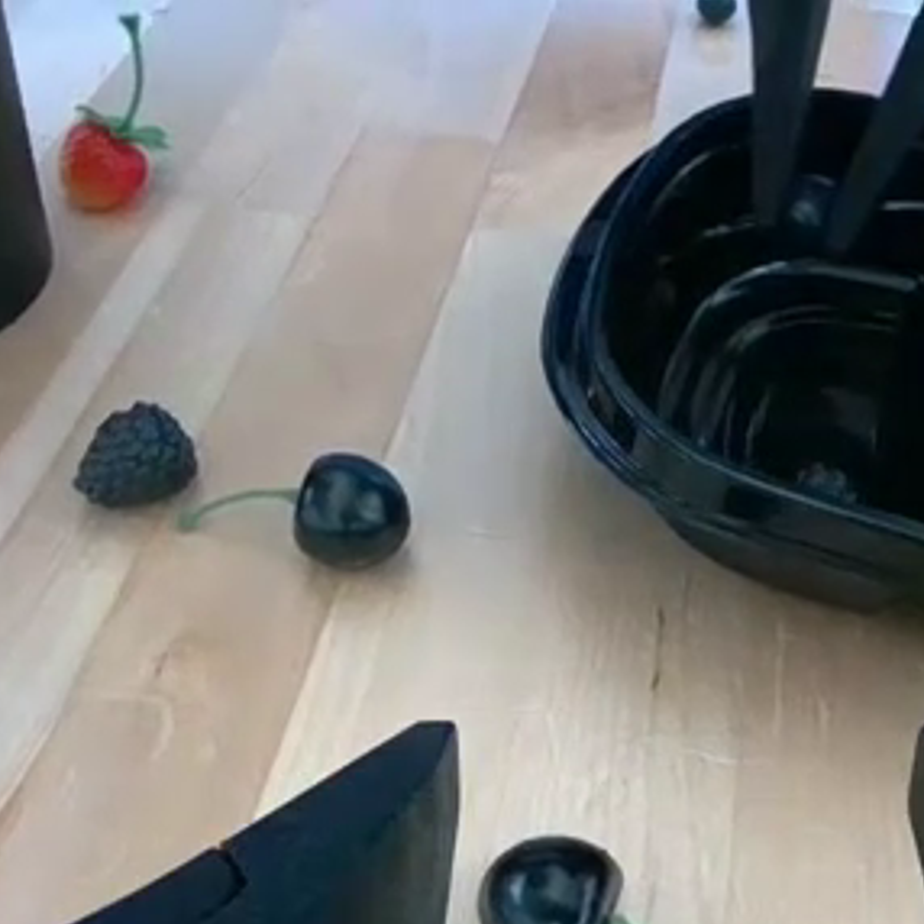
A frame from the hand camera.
If the blackberry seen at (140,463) were shoved sideways into the dark cherry seen at (347,499), which side of the blackberry would take the hit, right or left, as the camera sees it?

Right

If the robot visits the blackberry first and then the dark cherry seen at (347,499), which way does it travel between them, left or right?

Right

